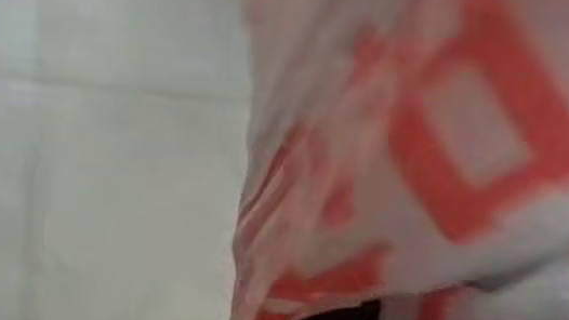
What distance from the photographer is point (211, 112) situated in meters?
0.388

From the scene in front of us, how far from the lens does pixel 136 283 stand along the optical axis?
0.432m

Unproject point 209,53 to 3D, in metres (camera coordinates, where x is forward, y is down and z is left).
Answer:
(0.371, -0.056, 0.038)

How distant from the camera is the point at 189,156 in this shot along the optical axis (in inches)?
15.67

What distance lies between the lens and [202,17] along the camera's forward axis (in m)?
0.362

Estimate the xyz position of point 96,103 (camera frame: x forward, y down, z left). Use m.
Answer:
(0.372, -0.029, 0.094)

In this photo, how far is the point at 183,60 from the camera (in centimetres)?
37.0

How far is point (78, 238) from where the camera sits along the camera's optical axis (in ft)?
1.339

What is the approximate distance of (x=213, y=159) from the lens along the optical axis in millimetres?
402

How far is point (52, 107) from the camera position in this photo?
368mm

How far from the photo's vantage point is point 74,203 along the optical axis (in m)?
0.397
